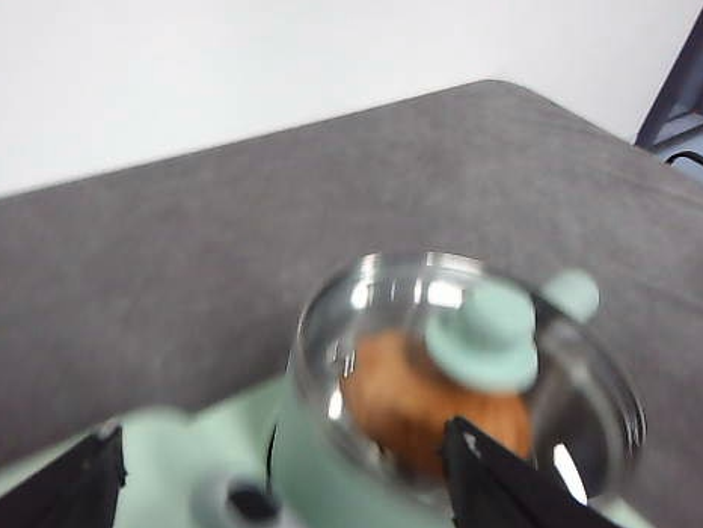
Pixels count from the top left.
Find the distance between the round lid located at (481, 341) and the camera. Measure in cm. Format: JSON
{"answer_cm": 28.1}

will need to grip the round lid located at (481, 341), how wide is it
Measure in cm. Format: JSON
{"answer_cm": 4.3}

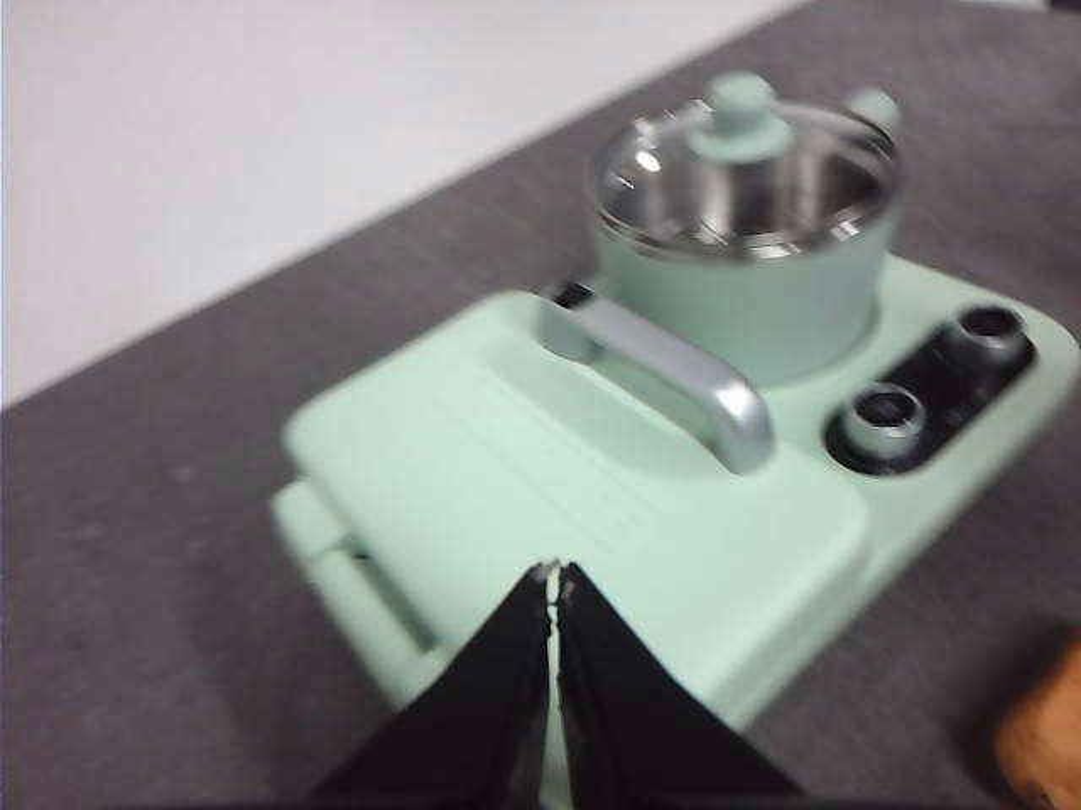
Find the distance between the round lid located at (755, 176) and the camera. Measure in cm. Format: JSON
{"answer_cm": 39.4}

